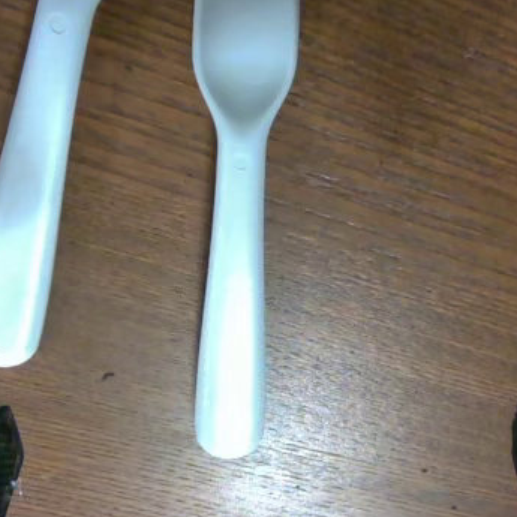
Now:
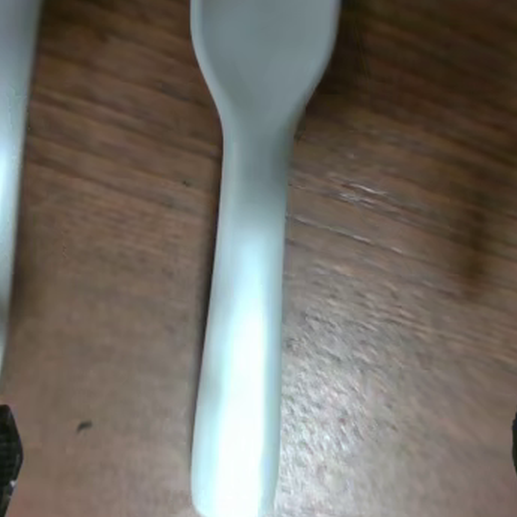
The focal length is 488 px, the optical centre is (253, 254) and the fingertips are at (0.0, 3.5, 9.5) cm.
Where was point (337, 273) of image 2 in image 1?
[306, 243]
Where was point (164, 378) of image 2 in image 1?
[172, 332]
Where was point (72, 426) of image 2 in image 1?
[98, 376]
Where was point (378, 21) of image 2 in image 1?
[327, 53]
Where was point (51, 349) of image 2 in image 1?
[83, 310]
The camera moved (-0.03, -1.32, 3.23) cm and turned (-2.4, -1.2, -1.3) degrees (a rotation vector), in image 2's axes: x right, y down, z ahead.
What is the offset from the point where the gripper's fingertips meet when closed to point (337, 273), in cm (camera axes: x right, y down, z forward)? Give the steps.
Match in image 1: (306, 243)
Lens distortion: small
Corrected for the turn = (306, 243) rotated by (2.4, 1.2, 1.3) degrees = (317, 224)
Parallax in y = 224 - 273 = -49 px
Pixels from centre = 224 - 254 = -30 px
Depth = (focal length * move down - pixels from centre * move ahead) / parallax = (488 * (-1.32) - (-30) * 3.23) / (-49) = (-644.16 - (-96.9)) / (-49) = -547.26 / (-49) = 11.2 cm
Right of the camera = (x - centre x) * depth / focal length = (337 - 253) * 11.2 / 488 = 1.9 cm
Down from the camera = (y - centre y) * depth / focal length = (273 - 254) * 11.2 / 488 = 0.4 cm
From the fingertips = (right, down, depth) - fingertips = (1.9, 0.4, 11.2) - (0.0, 3.5, 9.5) = (1.9, -3.1, 1.7) cm
Between the fingers? no
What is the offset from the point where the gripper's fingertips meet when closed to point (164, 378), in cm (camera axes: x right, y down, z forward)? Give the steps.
Match in image 1: (172, 332)
Lens distortion: small
Corrected for the turn = (172, 332) rotated by (2.4, 1.2, 1.3) degrees = (181, 309)
Parallax in y = 309 - 378 = -69 px
Pixels from centre = 309 - 254 = 55 px
Depth = (focal length * move down - pixels from centre * move ahead) / parallax = (488 * (-1.32) - 55 * 3.23) / (-69) = (-644.16 - 177.65) / (-69) = -821.81 / (-69) = 11.9 cm
Right of the camera = (x - centre x) * depth / focal length = (164 - 253) * 11.9 / 488 = -2.2 cm
Down from the camera = (y - centre y) * depth / focal length = (378 - 254) * 11.9 / 488 = 3.0 cm
From the fingertips = (right, down, depth) - fingertips = (-2.2, 3.0, 11.9) - (0.0, 3.5, 9.5) = (-2.2, -0.5, 2.4) cm
Between the fingers? no
